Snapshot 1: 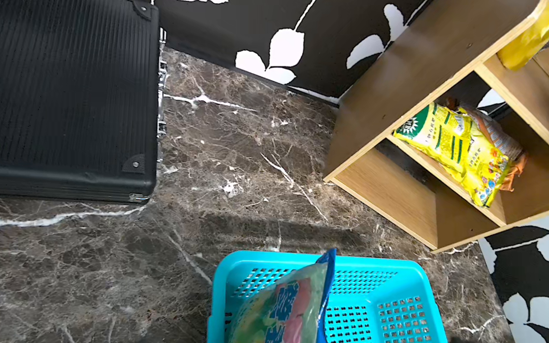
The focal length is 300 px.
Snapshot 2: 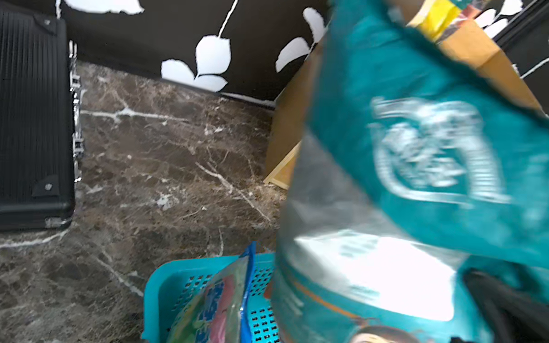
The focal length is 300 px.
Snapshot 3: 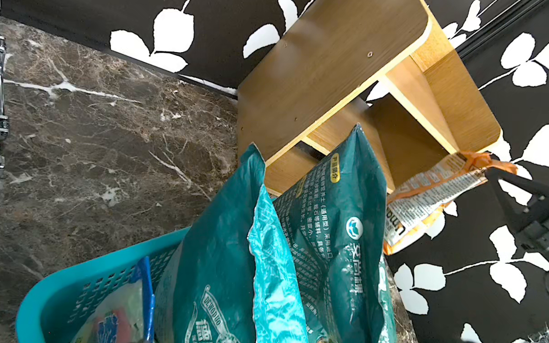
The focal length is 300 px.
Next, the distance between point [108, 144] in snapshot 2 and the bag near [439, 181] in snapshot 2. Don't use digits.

Four hundred seventy-nine millimetres.

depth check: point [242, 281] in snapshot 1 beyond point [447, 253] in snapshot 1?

No.

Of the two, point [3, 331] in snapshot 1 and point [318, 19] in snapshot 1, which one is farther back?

Point [318, 19] in snapshot 1.

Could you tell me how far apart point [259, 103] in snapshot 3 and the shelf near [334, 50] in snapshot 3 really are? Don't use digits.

One hundred ninety-six millimetres.

